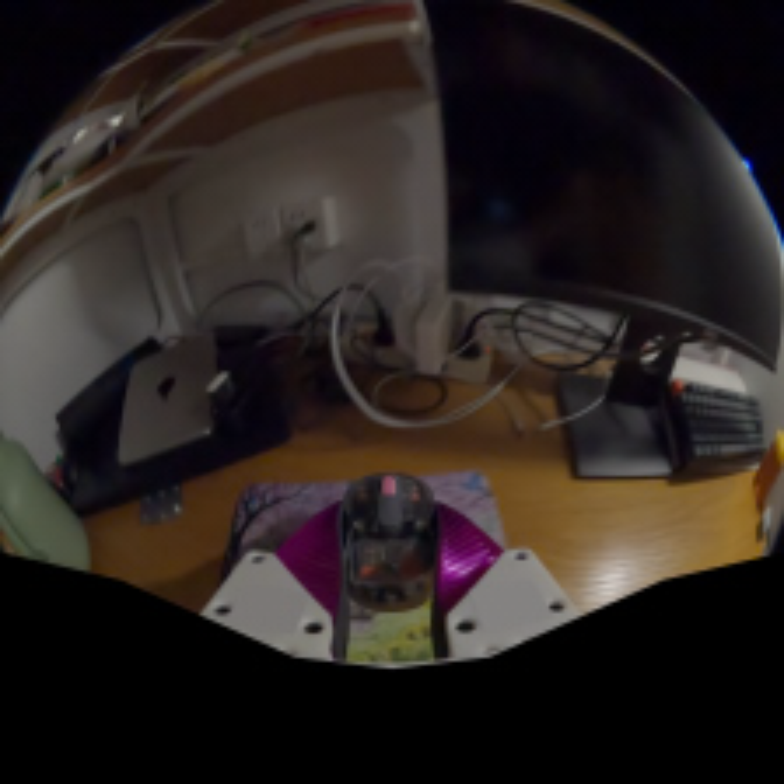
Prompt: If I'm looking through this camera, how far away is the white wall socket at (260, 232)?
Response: ~450 mm

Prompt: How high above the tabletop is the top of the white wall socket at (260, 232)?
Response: ~247 mm

